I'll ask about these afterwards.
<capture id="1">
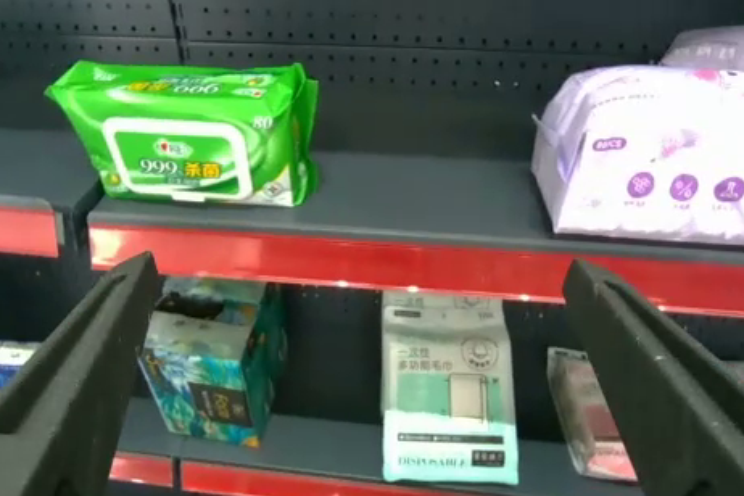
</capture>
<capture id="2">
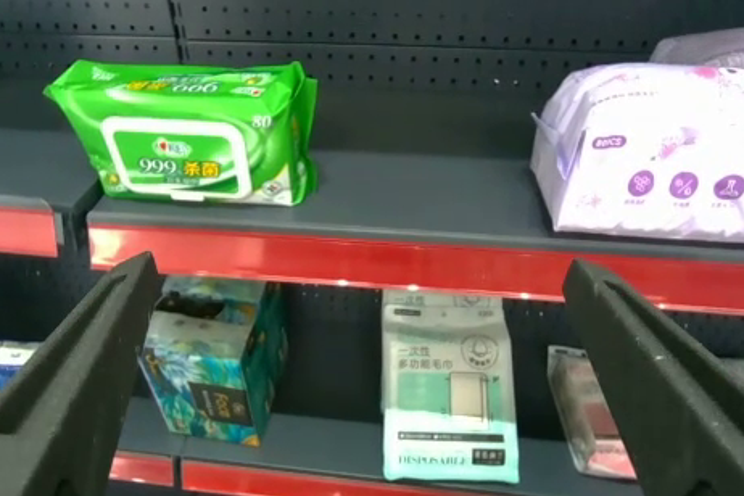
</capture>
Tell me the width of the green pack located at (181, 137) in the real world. 4.2 inches
